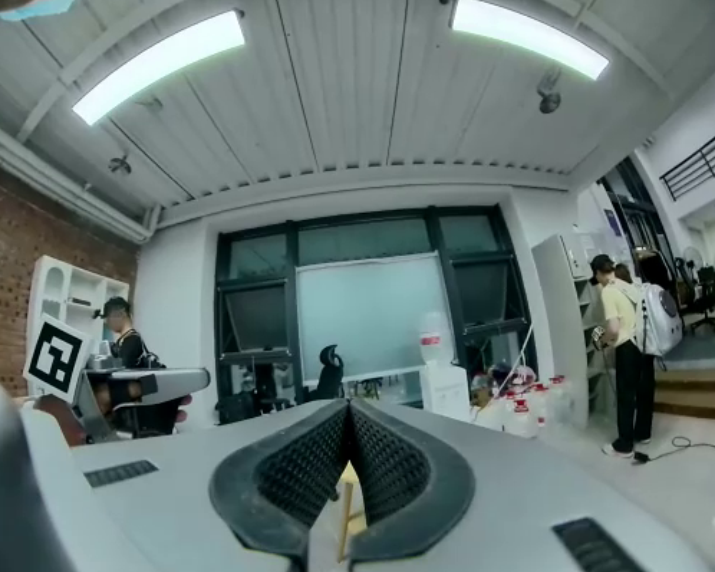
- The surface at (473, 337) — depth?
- Its depth is about 2102 millimetres.
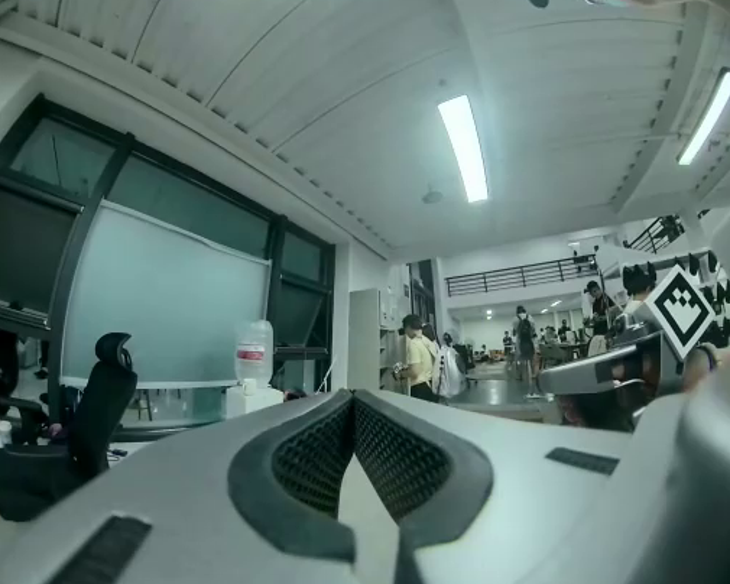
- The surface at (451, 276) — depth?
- Its depth is about 5505 millimetres.
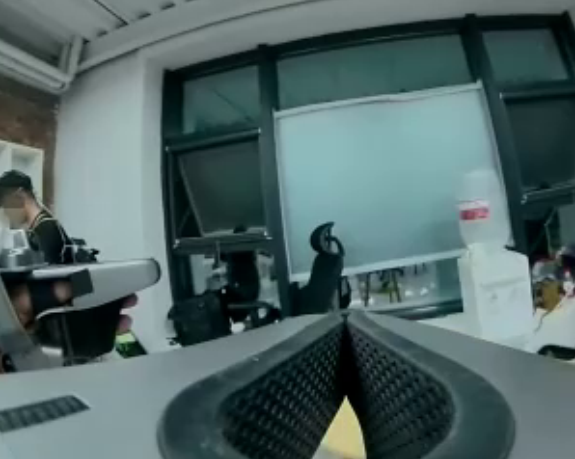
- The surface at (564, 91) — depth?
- Its depth is about 1374 millimetres.
